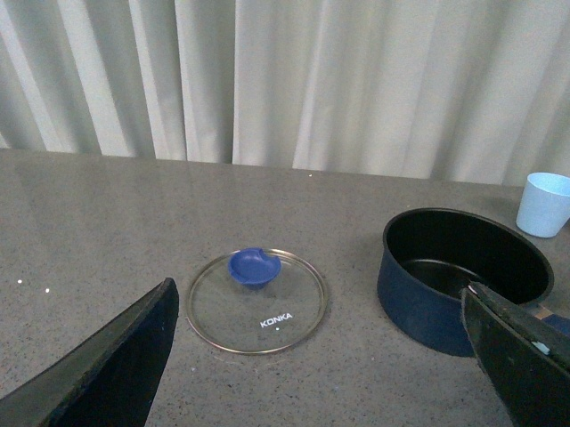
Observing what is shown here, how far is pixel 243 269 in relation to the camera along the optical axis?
0.408 m

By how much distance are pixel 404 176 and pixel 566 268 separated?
32.1cm

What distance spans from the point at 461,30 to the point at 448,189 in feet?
0.905

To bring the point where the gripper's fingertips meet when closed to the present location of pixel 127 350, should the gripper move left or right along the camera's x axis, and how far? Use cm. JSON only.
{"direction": "left", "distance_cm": 4.2}

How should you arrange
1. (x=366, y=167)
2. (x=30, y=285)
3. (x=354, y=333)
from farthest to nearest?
(x=366, y=167) > (x=30, y=285) > (x=354, y=333)

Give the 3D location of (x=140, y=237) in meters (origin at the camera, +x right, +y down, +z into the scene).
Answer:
(-0.218, 0.027, 0.537)

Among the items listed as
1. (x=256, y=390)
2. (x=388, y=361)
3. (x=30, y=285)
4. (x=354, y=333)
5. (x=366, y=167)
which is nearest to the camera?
(x=256, y=390)

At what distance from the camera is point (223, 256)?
48.6 cm

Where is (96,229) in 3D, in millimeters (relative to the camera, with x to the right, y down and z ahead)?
(-293, 17, 552)

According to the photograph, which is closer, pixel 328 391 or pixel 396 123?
pixel 328 391

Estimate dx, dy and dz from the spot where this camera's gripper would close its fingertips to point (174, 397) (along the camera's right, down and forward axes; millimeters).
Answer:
(-109, 140, 218)

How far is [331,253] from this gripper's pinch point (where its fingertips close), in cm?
41.2

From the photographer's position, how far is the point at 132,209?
60.7 cm

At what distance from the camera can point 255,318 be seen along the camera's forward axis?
0.401m

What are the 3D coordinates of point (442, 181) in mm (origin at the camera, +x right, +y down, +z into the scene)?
(319, -75, 715)

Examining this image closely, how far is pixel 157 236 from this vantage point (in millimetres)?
540

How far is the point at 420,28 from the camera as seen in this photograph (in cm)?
56.1

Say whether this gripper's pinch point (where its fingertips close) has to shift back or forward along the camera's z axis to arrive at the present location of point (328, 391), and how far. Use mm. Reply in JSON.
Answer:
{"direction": "forward", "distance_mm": 227}

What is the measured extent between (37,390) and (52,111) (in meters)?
0.846

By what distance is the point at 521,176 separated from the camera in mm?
725

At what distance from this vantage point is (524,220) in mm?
561

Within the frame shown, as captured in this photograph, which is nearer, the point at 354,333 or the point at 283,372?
the point at 283,372

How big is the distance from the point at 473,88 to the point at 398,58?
0.159 meters

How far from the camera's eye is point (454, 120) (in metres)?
0.678

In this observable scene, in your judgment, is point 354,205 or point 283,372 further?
point 354,205

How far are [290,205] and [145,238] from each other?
244 mm

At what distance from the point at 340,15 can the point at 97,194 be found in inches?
20.91
